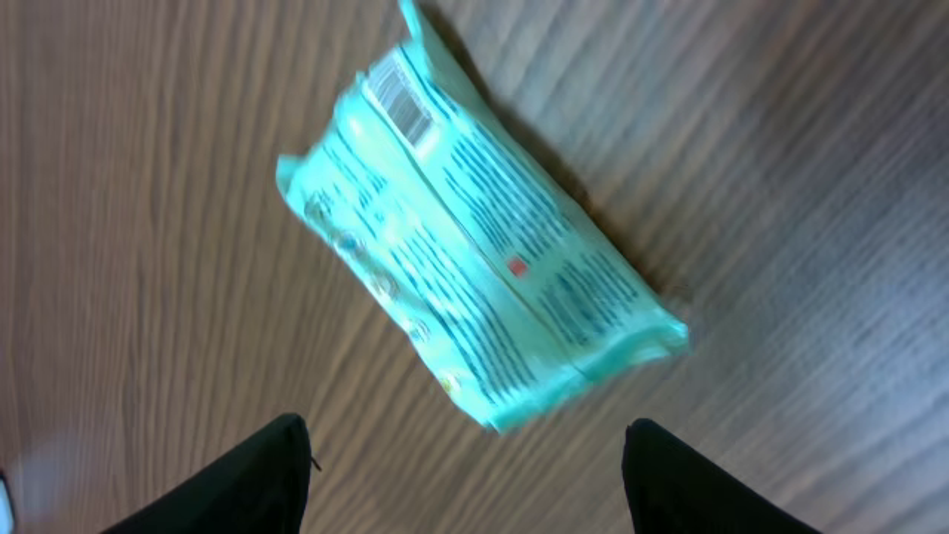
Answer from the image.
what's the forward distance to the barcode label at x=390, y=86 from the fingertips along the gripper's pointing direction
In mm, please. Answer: 76 mm
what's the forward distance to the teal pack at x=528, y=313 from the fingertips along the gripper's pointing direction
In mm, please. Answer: 50 mm
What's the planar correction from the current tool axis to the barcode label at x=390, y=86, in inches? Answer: left by 0.9 in, up by 2.4 in
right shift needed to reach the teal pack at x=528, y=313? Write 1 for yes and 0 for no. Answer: 1
